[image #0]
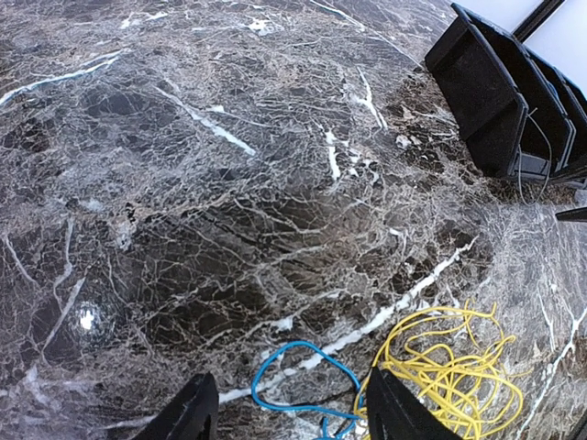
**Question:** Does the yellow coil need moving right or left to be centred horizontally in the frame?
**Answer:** left

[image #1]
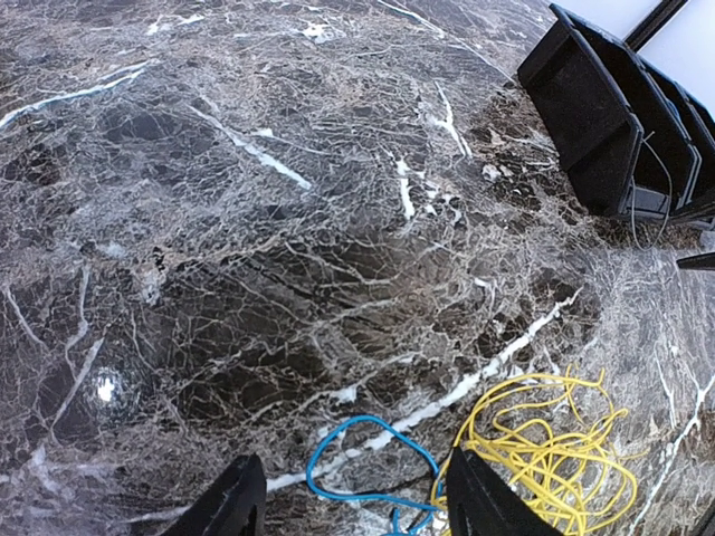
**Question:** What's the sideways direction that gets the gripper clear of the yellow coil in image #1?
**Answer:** left

